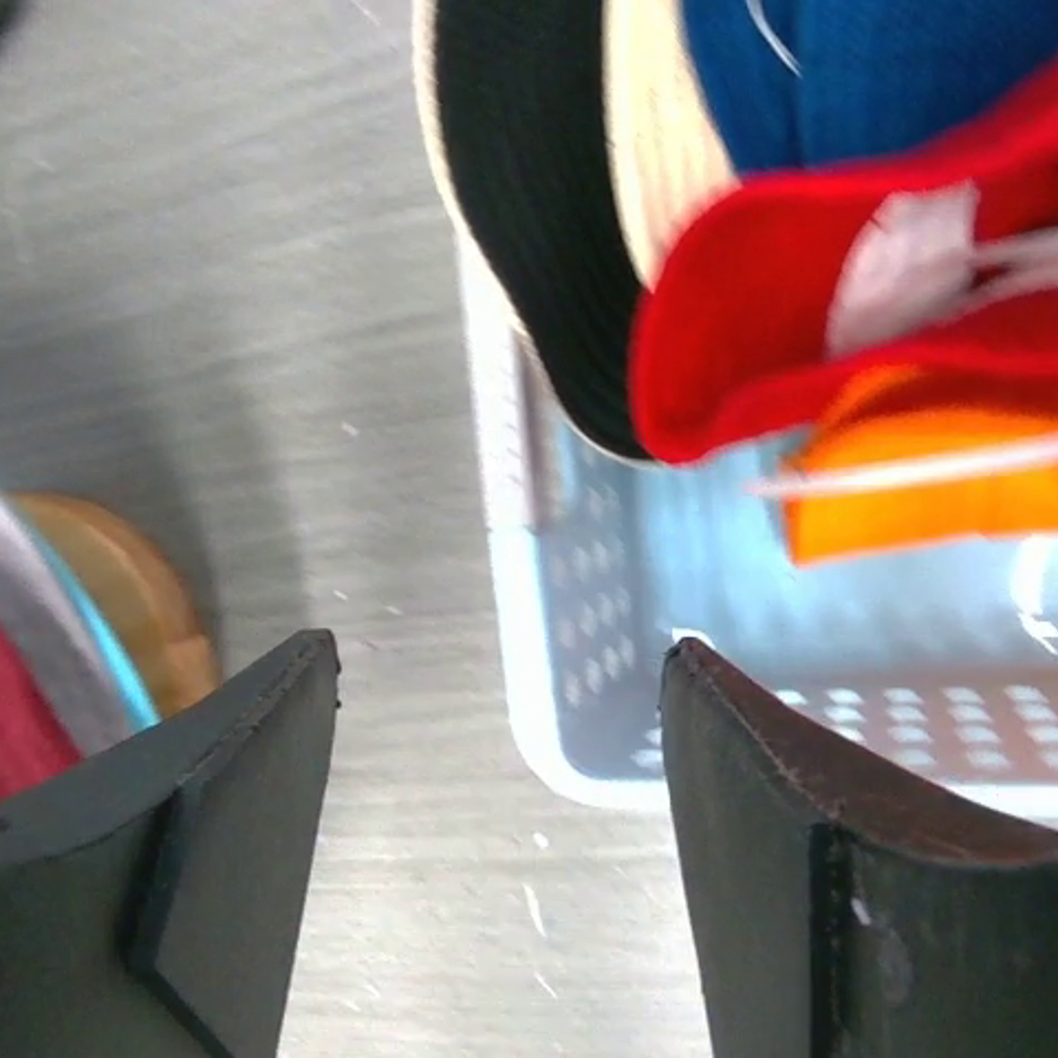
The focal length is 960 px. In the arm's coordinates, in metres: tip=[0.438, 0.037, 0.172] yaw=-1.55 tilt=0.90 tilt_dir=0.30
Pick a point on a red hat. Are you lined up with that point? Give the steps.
Red hat: pixel (699, 369)
Going straight down, the gripper lands at: (668, 585)
Error right in the image ≈ 0.021 m
Error up in the image ≈ 0.055 m
Image right, in the arm's axes = (cos(yaw), sin(yaw)) = (cos(-1.55), sin(-1.55)) = (0.021, -1.000)
Image up, in the arm's axes = (-sin(yaw), cos(yaw)) = (1.000, 0.021)
Move = error right * image right + error up * image up = 0.021 * (0.021, -1.000) + 0.055 * (1.000, 0.021) = (0.055, -0.020) m
Goal = tip + move = (0.438, 0.037) + (0.055, -0.020) = (0.493, 0.017) m
Distance to move = sqrt(0.055^2 + (-0.020)^2) = 0.059 m
Lined up (within 0.02 m)? 0.059 >= 0.02, so no
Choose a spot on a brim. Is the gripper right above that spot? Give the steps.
Brim: pixel (675, 175)
Going straight down, the gripper lands at: (668, 585)
Error right in the image ≈ 0.016 m
Error up in the image ≈ 0.099 m
Image right, in the arm's axes = (cos(yaw), sin(yaw)) = (cos(-1.55), sin(-1.55)) = (0.021, -1.000)
Image up, in the arm's axes = (-sin(yaw), cos(yaw)) = (1.000, 0.021)
Move = error right * image right + error up * image up = 0.016 * (0.021, -1.000) + 0.099 * (1.000, 0.021) = (0.099, -0.014) m
Goal = tip + move = (0.438, 0.037) + (0.099, -0.014) = (0.537, 0.023) m
Distance to move = sqrt(0.099^2 + (-0.014)^2) = 0.100 m
Lined up (within 0.02 m)? 0.100 >= 0.02, so no
